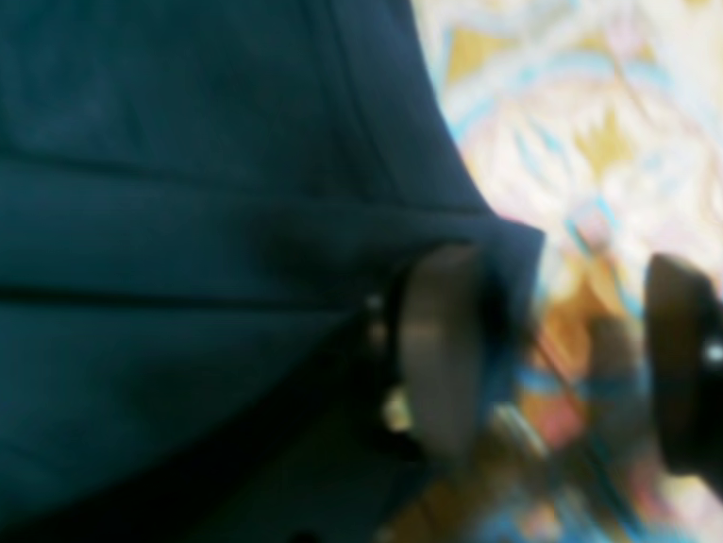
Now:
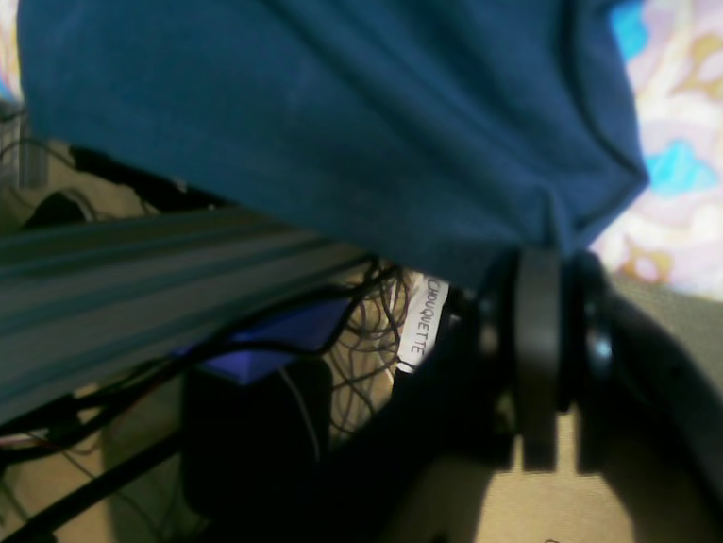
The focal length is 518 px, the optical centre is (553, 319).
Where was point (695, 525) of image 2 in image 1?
on the gripper
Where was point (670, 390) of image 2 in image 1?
on the gripper
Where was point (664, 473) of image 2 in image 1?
on the gripper
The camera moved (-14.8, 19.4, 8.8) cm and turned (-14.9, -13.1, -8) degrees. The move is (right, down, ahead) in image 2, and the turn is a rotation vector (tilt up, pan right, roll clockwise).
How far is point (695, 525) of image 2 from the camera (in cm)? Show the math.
In image 1: it moves with the camera, so can't triangulate
Estimated depth ≈ 6.4 cm
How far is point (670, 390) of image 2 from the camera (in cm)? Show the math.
In image 1: it moves with the camera, so can't triangulate
Estimated depth ≈ 7.6 cm
